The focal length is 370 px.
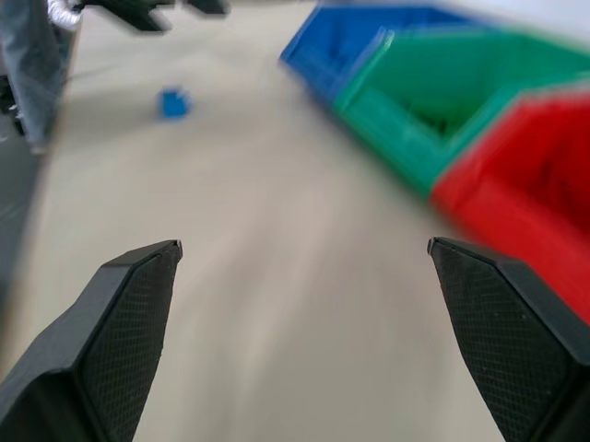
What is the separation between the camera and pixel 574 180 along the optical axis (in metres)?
0.199

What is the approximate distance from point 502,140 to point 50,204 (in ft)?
0.855

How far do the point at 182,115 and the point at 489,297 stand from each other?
30.5 centimetres

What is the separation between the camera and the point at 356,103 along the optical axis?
0.266m

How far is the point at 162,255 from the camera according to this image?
3.53 inches

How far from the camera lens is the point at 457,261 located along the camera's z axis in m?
0.088

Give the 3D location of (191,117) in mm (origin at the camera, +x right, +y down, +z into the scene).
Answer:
(-89, -93, 329)

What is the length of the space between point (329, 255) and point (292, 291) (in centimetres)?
3.2

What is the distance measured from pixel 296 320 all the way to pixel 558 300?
0.377ft

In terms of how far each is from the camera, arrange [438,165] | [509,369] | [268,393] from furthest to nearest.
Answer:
[438,165]
[268,393]
[509,369]

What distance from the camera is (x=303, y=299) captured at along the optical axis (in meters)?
0.175

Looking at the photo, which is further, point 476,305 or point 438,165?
point 438,165

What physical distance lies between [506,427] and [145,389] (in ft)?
0.234

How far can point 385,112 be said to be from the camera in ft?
0.802

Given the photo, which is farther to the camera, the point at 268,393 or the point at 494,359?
the point at 268,393

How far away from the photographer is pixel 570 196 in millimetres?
201

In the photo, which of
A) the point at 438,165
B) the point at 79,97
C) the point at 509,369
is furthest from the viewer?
the point at 79,97

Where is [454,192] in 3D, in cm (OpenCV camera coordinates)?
(8.5, -1.4, 18.8)

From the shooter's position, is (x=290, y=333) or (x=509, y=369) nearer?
(x=509, y=369)

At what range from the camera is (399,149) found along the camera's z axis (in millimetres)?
232

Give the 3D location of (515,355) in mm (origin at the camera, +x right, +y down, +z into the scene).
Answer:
(42, 25, 66)

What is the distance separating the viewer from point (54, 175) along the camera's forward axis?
249 mm

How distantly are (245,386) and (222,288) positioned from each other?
0.167 feet
